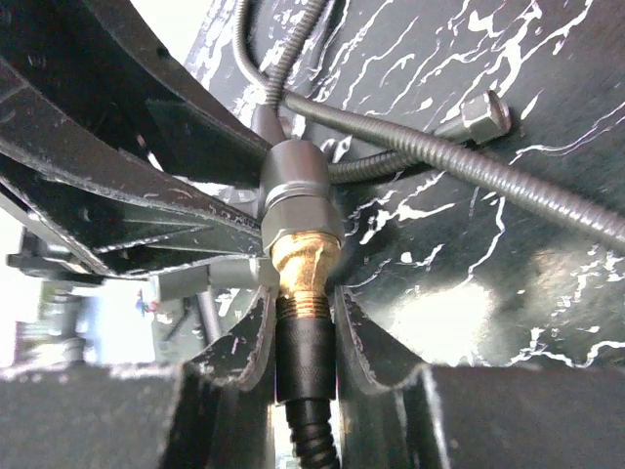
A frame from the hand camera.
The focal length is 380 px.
### pixel 536,47 vs pixel 591,223, which is further away
The more distant is pixel 536,47.

### Is pixel 341,131 or the grey nut at pixel 298,195 the nearer one?
Should be the grey nut at pixel 298,195.

### How far back from the lens is pixel 477,306?
That's 18.3 centimetres.

### I need to know: is pixel 305,93 nearer the camera than pixel 344,127 is?
No

### how far away is pixel 380,318 from the camera in this shot
Somewhere near 22.5 centimetres.

### Judging from the image, how far is the grey nut at pixel 298,195 from pixel 477,306?
Around 10.5 centimetres, point to point.

